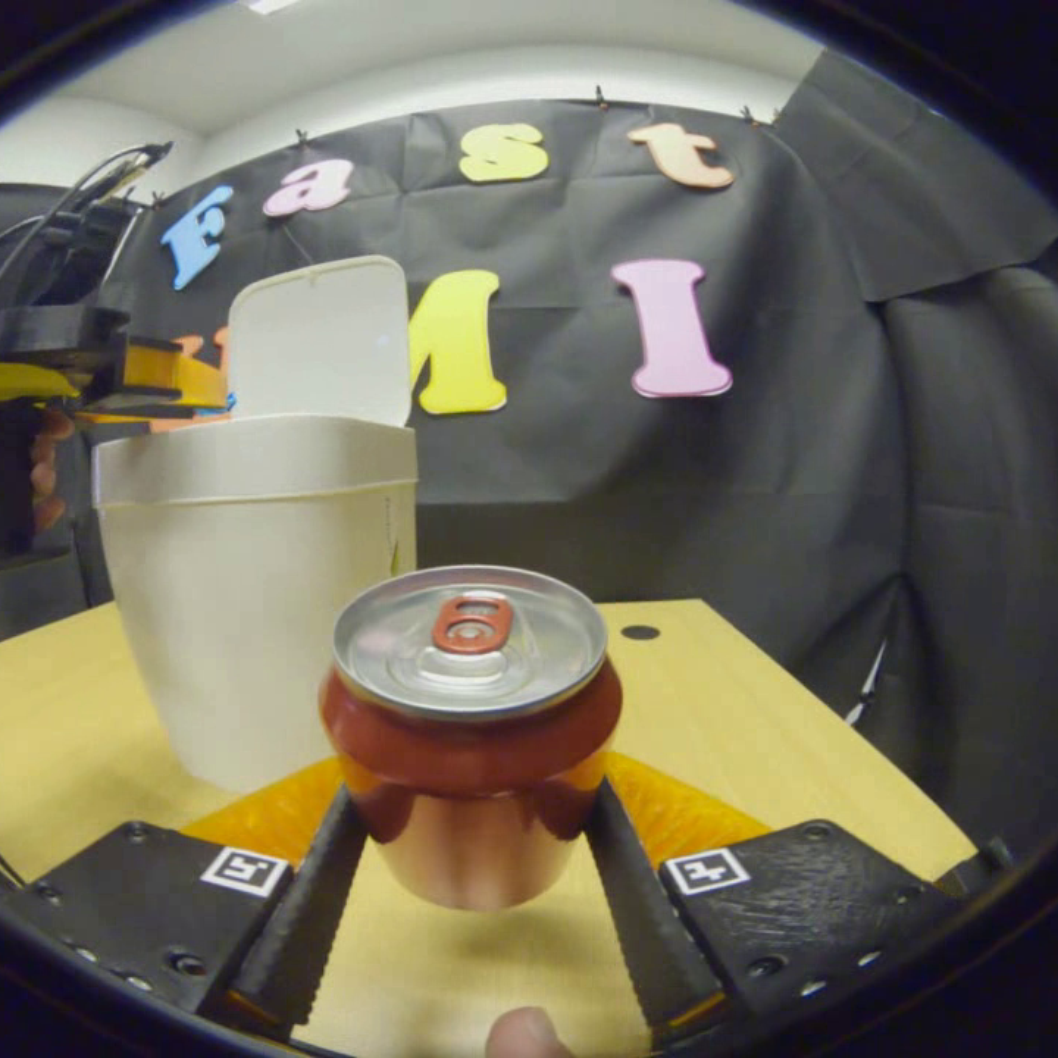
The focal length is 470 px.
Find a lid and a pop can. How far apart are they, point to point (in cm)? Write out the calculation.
Lid: pixel (465, 641), depth ≈ 9.0 cm
Pop can: pixel (470, 700), depth ≈ 7.6 cm
Gap in the image plane ≈ 0.9 cm
Depth gap = 9.0 − 7.6 = 1.4 cm
Straight-line distance = √(gap in the image plane² + depth gap²) = √(0.9² + 1.4²) = 1.7 cm
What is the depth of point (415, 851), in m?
0.090
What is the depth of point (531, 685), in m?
0.080
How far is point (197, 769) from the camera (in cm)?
27.7
